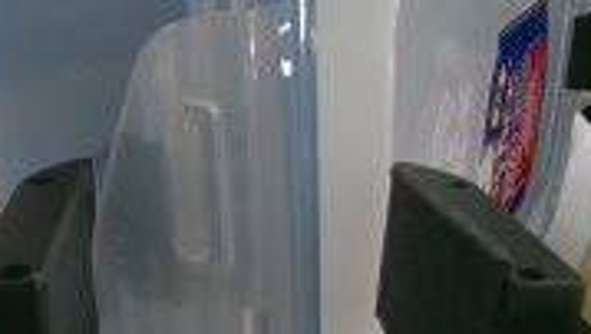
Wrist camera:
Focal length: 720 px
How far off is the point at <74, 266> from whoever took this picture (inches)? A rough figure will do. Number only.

4

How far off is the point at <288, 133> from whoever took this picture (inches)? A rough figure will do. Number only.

4

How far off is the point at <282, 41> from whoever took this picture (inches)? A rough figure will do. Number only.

4

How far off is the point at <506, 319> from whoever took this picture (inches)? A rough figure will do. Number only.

3

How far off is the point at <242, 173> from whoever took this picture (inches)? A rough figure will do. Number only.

4

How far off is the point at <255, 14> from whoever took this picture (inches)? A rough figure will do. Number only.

4

